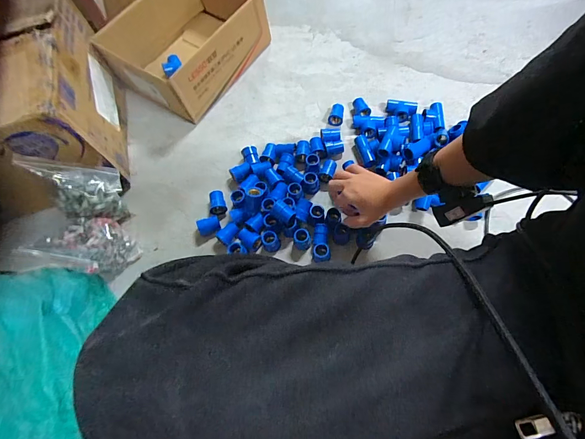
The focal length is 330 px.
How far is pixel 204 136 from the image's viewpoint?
28.67 inches

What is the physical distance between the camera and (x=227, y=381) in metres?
0.142

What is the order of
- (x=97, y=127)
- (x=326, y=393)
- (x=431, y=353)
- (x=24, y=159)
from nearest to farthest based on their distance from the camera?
1. (x=326, y=393)
2. (x=431, y=353)
3. (x=24, y=159)
4. (x=97, y=127)

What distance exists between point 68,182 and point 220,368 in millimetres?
553

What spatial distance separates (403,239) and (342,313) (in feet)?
1.550

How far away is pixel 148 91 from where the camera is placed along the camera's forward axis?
0.738m

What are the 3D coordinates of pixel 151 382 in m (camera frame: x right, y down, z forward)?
(-0.055, 0.064, 0.139)

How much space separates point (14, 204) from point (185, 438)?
0.672 metres

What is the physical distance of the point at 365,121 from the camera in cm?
68.6

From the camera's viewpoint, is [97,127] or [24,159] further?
[97,127]

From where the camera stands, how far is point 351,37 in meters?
0.821

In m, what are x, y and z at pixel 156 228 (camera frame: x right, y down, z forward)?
(-0.250, 0.016, 0.650)

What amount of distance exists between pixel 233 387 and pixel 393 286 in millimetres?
106

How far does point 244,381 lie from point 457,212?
36.2 cm

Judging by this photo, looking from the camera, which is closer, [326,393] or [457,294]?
[326,393]

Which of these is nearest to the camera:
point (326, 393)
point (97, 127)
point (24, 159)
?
point (326, 393)

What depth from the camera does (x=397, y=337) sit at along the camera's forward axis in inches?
6.69

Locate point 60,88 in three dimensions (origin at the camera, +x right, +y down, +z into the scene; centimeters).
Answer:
(-34.2, -19.5, 53.0)

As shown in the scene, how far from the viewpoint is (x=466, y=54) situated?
0.759 m

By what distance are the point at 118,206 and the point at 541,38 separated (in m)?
1.008

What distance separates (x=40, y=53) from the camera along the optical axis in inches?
20.84

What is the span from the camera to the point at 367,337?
0.542ft

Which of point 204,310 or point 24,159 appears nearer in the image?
point 204,310
